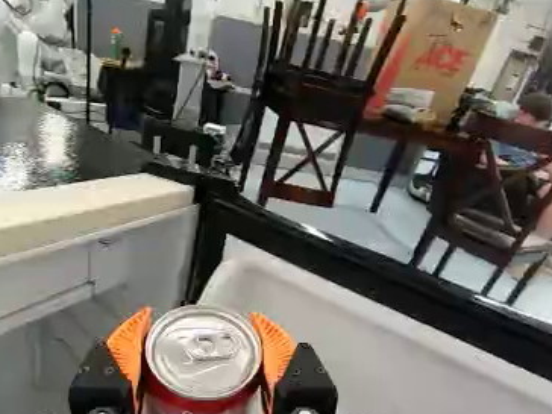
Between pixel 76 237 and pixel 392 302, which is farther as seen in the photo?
pixel 392 302

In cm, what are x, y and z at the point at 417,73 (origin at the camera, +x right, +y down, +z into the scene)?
(75.7, -71.4, 232.8)

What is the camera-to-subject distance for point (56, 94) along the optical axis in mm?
2167

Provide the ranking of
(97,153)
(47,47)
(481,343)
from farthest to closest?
1. (47,47)
2. (97,153)
3. (481,343)

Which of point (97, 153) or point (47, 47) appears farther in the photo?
point (47, 47)

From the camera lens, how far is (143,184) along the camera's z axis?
321 millimetres

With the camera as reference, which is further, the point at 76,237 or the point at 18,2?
the point at 18,2

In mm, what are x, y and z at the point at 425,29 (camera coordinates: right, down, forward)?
(752, -903, 2238)

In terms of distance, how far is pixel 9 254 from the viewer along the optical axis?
20.5cm

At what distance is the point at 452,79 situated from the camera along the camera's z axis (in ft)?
7.834

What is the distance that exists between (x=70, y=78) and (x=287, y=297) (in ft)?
8.018

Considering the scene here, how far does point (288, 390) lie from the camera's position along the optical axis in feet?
0.427

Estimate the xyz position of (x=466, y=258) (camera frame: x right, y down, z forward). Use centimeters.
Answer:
(126.1, 37.0, 269.4)

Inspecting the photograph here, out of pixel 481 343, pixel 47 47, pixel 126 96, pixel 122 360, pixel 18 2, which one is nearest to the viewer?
pixel 122 360

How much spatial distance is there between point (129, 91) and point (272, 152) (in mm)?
1428

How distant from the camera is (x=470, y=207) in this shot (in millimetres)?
2068

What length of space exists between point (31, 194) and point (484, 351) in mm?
355

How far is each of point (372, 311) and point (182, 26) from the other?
243.3 centimetres

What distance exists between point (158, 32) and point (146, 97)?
0.437m

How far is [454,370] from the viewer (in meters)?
0.285

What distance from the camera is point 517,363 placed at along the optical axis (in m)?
0.276

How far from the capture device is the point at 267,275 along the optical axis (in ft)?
1.061

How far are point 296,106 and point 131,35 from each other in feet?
6.867
